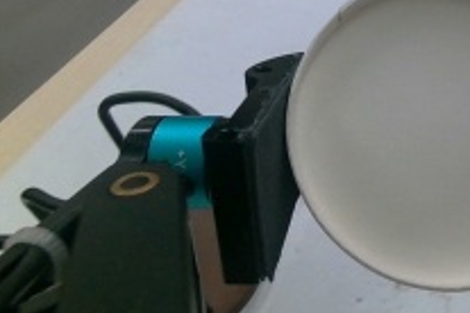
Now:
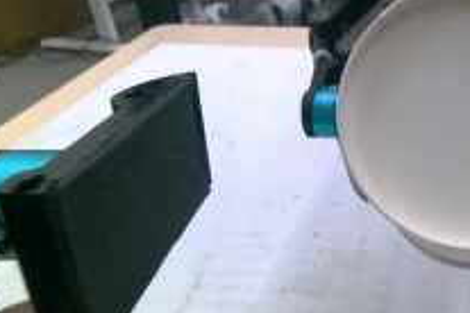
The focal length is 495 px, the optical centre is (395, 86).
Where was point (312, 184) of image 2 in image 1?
hidden
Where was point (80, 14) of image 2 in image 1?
out of view
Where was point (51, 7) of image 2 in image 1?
out of view
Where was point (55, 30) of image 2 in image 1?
out of view
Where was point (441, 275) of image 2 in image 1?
out of view
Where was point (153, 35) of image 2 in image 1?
out of view
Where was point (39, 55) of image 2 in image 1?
out of view
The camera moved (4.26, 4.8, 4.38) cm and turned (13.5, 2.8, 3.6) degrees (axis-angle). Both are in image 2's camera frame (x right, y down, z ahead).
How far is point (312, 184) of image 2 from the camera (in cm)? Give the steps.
In image 1: hidden, so can't triangulate
Estimated depth ≈ 38.3 cm
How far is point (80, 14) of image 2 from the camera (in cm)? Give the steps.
In image 1: out of view, so can't triangulate
Estimated depth ≈ 237.9 cm
